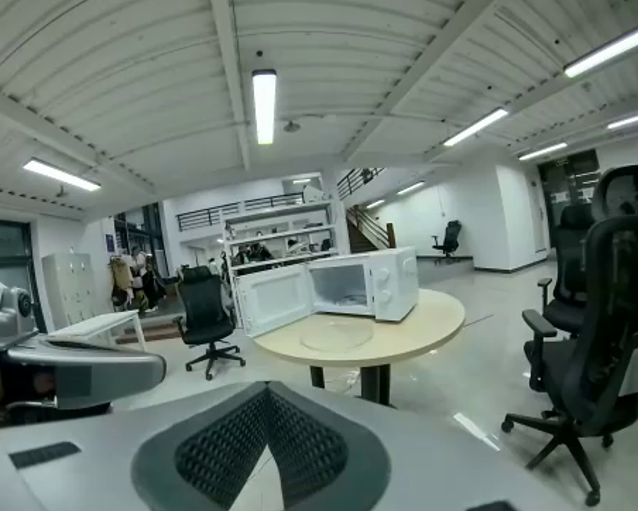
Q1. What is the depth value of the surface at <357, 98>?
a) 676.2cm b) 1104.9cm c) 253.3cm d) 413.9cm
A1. c

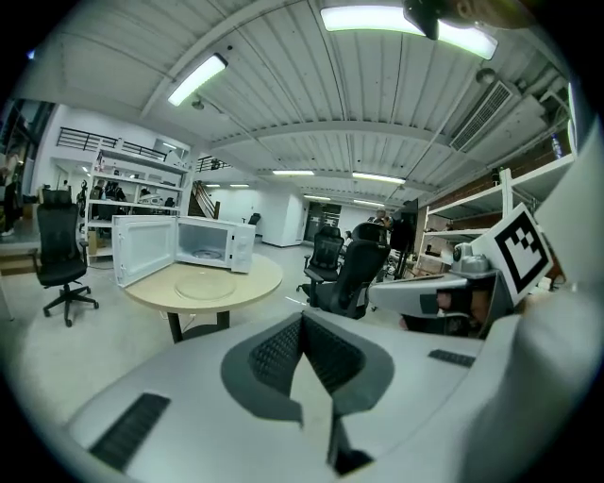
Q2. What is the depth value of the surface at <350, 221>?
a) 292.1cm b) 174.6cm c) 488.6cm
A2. c

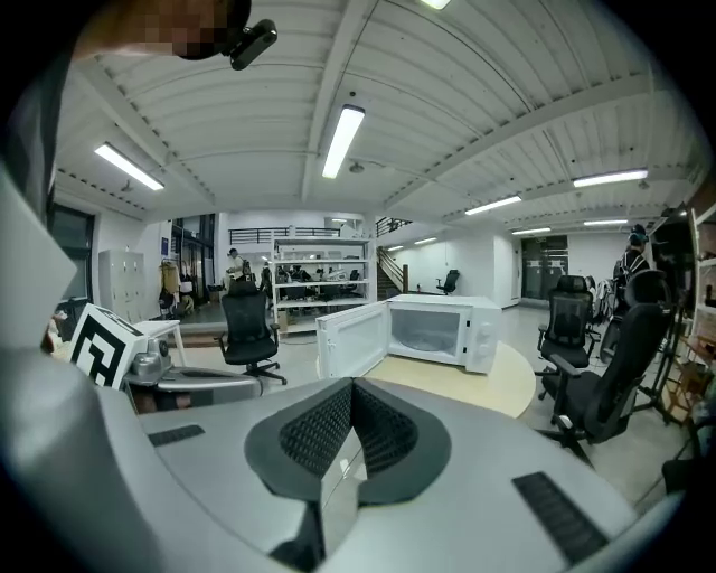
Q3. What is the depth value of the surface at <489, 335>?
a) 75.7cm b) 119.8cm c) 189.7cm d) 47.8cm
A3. d

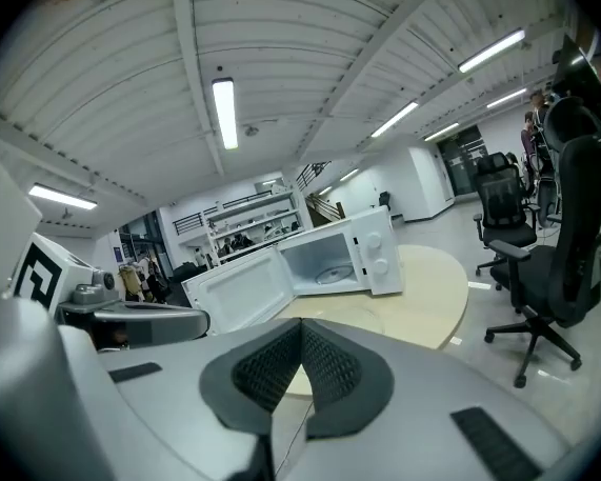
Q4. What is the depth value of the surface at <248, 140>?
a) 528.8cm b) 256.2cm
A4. b

